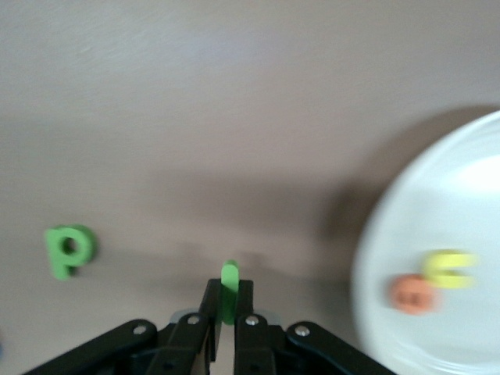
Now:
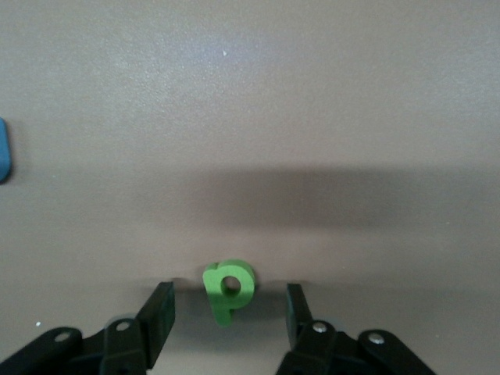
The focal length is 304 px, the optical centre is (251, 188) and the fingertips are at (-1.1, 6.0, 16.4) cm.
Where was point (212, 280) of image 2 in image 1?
[52, 239]
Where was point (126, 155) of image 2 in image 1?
out of view
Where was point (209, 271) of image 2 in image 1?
[52, 230]
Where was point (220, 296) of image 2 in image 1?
[58, 253]
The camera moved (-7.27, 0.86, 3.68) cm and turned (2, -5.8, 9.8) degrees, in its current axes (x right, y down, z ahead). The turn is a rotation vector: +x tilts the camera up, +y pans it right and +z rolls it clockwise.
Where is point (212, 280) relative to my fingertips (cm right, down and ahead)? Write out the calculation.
Match in image 1: (52, 239)
Lens distortion: small
Without the rotation = (52, 239) rotated by (-2, 5.8, -9.8) degrees = (103, 276)
Shift in x = 103 - 212 = -109 px
Pixels from centre = 103 - 251 = -148 px
Depth = (focal length × move right - pixels from centre × move ahead) / shift = (304 × (-7.27) - (-148) × 3.68) / (-109) = (-2210.08 - (-544.64)) / (-109) = -1665.44 / (-109) = 15.3 cm
Right of the camera = (x - centre x) × depth / focal length = (212 - 251) × 15.3 / 304 = -2.0 cm
Down from the camera = (y - centre y) × depth / focal length = (280 - 188) × 15.3 / 304 = 4.6 cm
From the fingertips = (right, down, depth) - fingertips = (-2.0, 4.6, 15.3) - (-1.1, 6.0, 16.4) = (-0.9, -1.4, -1.1) cm
Between the fingers? maybe
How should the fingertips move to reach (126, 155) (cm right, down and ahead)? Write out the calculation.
Match in image 1: out of view, so can't triangulate
Estimated depth ≈ 14.8 cm
Right of the camera = (x - centre x) × depth / focal length = (126 - 251) × 14.8 / 304 = -6.1 cm
Down from the camera = (y - centre y) × depth / focal length = (155 - 188) × 14.8 / 304 = -1.6 cm
From the fingertips = (right, down, depth) - fingertips = (-6.1, -1.6, 14.8) - (-1.1, 6.0, 16.4) = (-5.0, -7.6, -1.6) cm
Between the fingers? no
